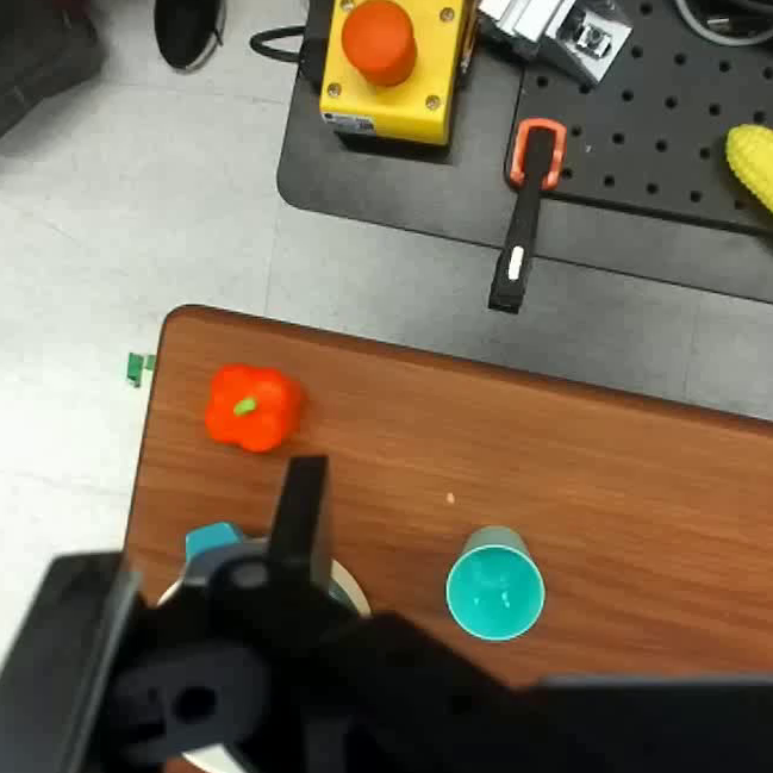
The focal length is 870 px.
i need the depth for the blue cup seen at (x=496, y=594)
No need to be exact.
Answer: 45 centimetres.
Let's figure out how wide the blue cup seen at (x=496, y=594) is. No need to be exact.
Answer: 5 centimetres.
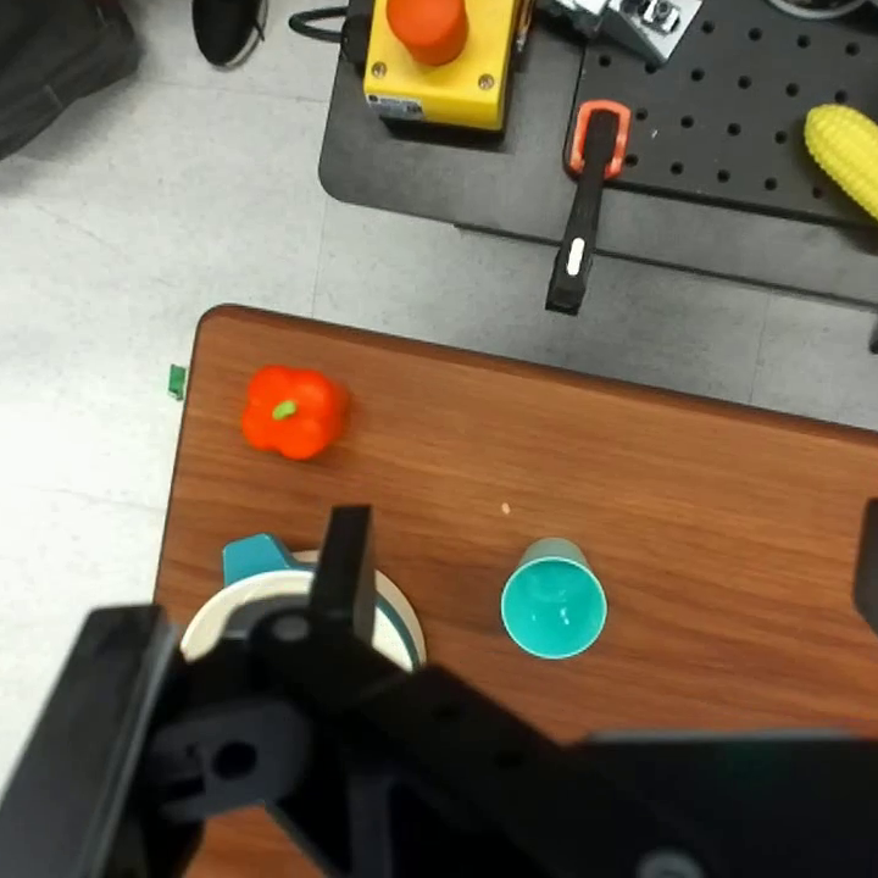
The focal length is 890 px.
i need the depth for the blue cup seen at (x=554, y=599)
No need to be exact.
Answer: 43 centimetres.
